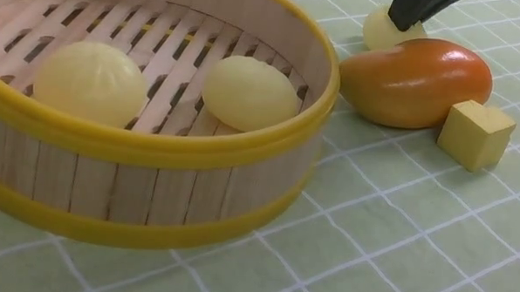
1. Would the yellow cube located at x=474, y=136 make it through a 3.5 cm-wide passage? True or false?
false
